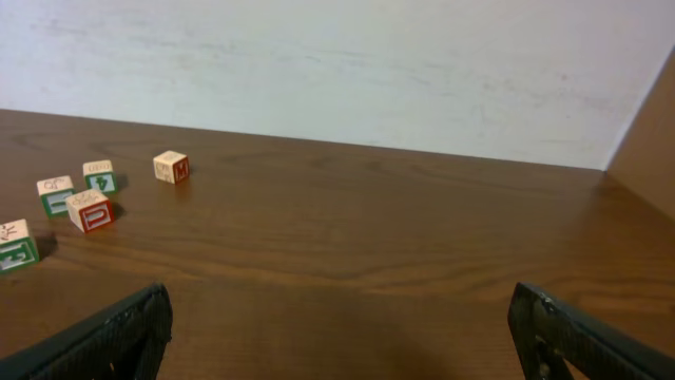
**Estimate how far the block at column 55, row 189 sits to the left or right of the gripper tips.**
11.8 in to the left

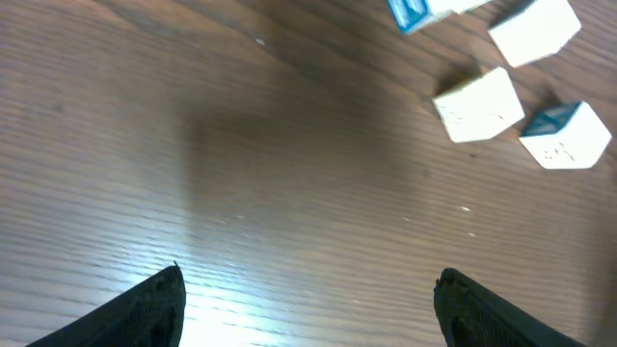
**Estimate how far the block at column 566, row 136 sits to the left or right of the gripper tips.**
6.2 in to the right

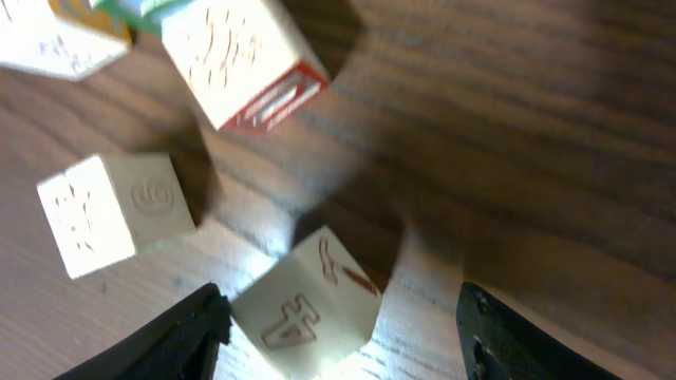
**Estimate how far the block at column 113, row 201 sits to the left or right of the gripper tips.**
2.7 in to the left

